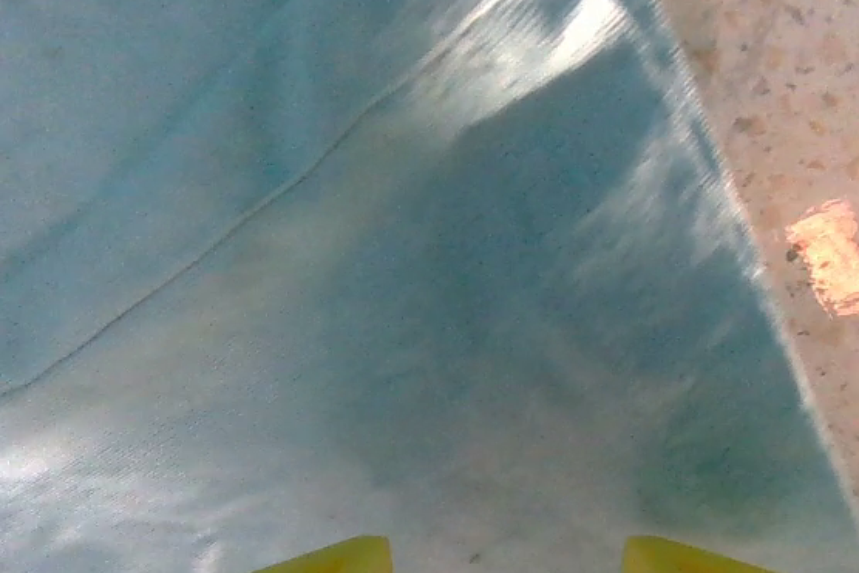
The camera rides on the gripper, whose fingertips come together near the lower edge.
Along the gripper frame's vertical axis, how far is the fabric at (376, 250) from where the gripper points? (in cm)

4.5 centimeters up

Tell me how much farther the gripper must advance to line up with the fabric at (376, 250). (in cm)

1.5 centimeters

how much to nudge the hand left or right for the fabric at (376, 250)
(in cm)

1.9 centimeters to the left

